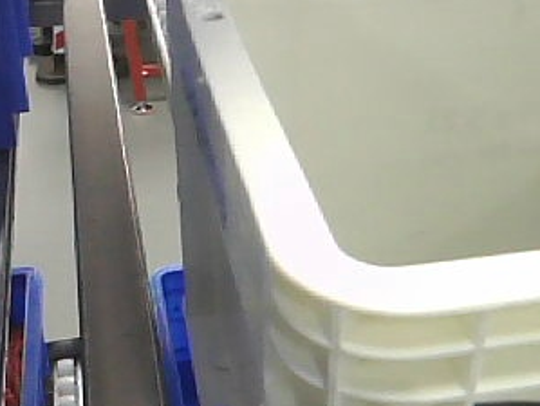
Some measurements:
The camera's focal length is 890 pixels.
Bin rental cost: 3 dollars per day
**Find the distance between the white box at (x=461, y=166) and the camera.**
Around 48.4 cm.

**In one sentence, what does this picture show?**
It shows a close view of the corner of a big white plastic bin beside a long rail, with blue bins near the floor.

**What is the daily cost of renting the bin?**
Renting the bin costs 3 dollars per day.

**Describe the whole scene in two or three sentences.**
A large white plastic bin with a rounded corner and ribbed sides fills the right side of the view. To its left, a long grey-brown rail runs away from the camera, with blue bins on either side of it near the bottom. Farther back, a red post stands on a pale grey floor.

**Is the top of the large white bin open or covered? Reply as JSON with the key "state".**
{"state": "open"}

